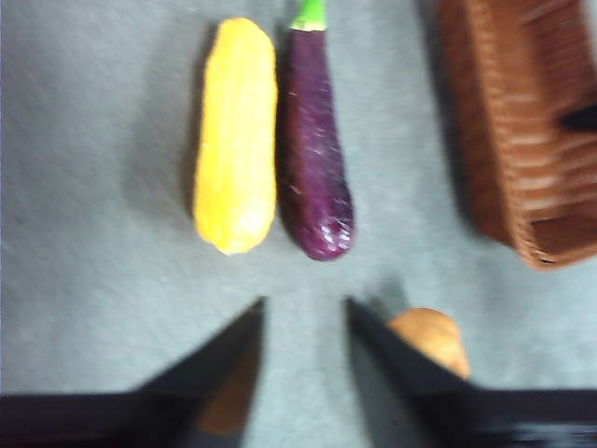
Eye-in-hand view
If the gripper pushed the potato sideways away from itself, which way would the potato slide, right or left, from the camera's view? right
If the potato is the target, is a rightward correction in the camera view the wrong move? no
